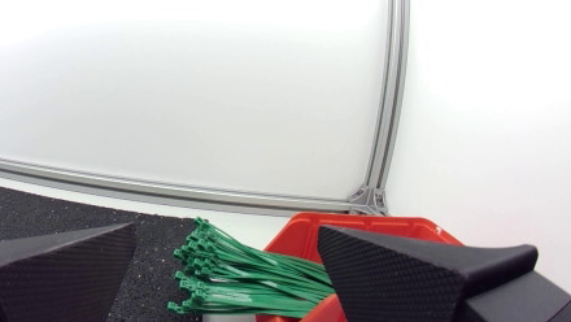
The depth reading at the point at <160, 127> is 58 cm.
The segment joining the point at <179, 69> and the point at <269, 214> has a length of 36 cm.
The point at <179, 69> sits 56 cm from the camera.
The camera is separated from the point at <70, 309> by 6 cm.
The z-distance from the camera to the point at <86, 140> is 54 cm.
